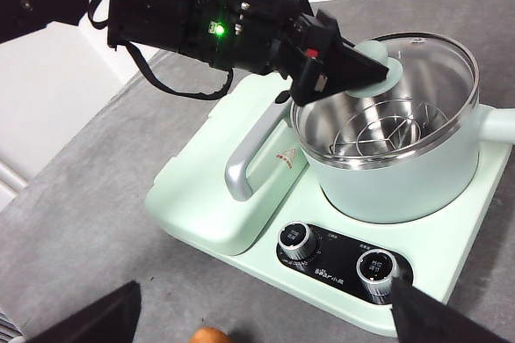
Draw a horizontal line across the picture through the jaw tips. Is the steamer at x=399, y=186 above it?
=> yes
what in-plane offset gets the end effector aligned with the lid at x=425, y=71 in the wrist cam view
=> 14.1 centimeters to the right, 4.8 centimeters up
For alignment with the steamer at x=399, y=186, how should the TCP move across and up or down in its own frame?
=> 10.8 centimeters to the right, 3.5 centimeters down
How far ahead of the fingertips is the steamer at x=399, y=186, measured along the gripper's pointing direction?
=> 19.8 centimeters
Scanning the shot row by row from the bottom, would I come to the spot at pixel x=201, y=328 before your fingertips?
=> yes
